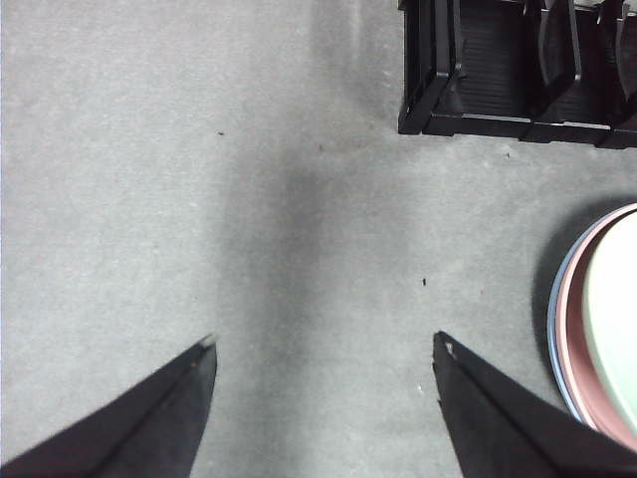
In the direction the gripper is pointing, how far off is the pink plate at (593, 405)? The pink plate at (593, 405): 14.1 cm.
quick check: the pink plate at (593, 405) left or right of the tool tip Should be right.
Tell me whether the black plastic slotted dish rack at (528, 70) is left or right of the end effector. The answer is right.
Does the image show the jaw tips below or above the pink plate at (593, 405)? The jaw tips appear above the pink plate at (593, 405) in the image.
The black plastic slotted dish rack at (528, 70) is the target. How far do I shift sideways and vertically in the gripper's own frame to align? Move the gripper 16.0 cm to the right and 7.1 cm up.
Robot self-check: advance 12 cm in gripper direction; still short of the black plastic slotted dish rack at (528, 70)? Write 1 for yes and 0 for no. 1
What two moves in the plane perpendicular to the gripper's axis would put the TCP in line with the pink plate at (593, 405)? The alignment correction needed for the pink plate at (593, 405) in the gripper's frame is 17.8 cm to the right and 14.0 cm down.
